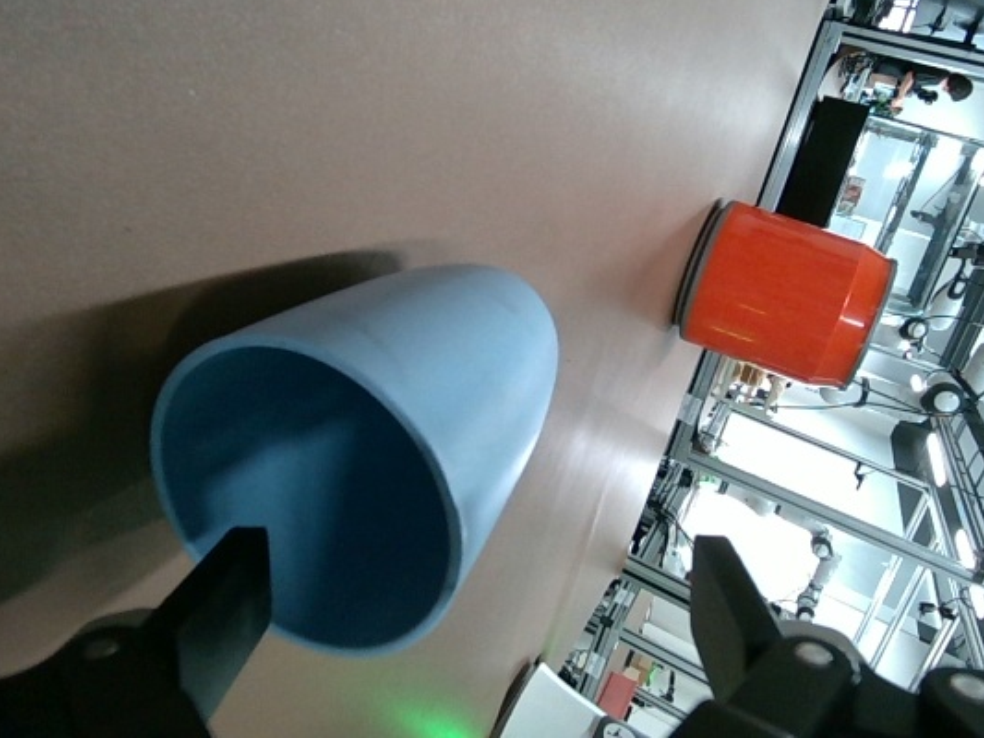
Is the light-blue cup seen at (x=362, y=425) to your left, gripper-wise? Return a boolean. True
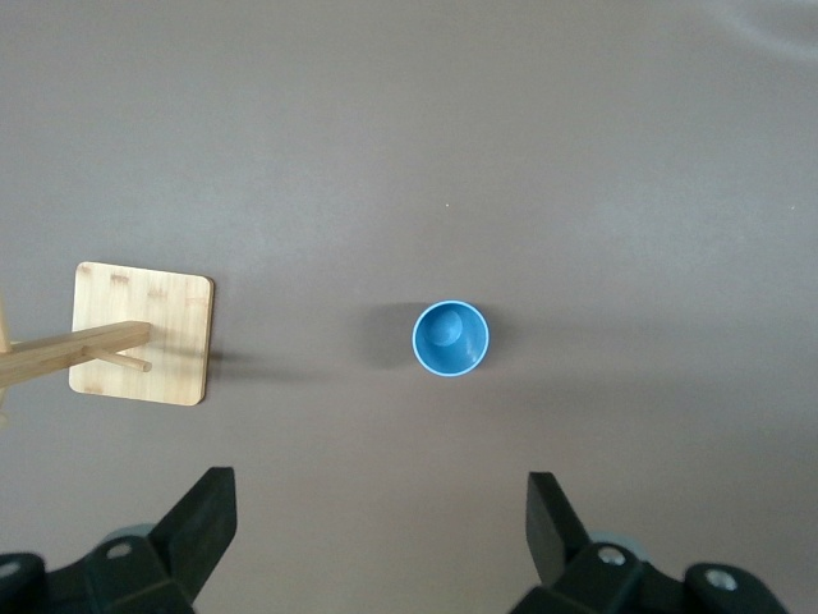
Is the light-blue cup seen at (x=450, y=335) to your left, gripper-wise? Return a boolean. False
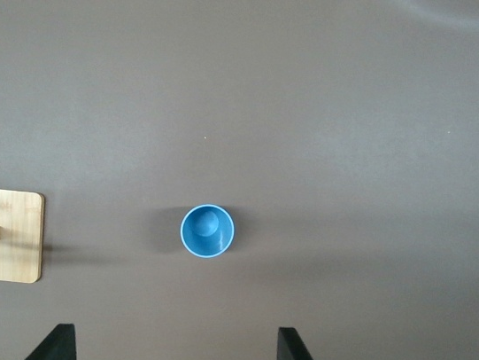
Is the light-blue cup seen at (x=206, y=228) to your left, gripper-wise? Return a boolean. False
